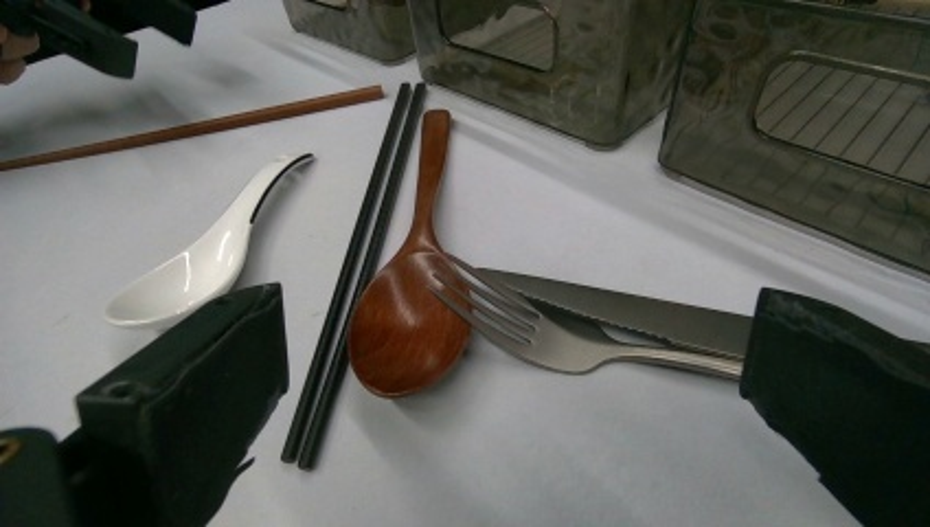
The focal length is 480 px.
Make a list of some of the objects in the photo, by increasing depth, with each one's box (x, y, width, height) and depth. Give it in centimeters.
- silver table knife: [480, 268, 275, 92], 15.0 cm
- brown wooden spoon: [349, 110, 120, 287], 15.7 cm
- black chopstick: [281, 83, 138, 380], 15.7 cm
- silver metal fork: [430, 255, 311, 125], 16.2 cm
- white ceramic spoon: [105, 154, 209, 175], 19.8 cm
- transparent gray plastic bin: [410, 0, 283, 149], 21.4 cm
- transparent gray plastic bin: [660, 0, 270, 277], 22.7 cm

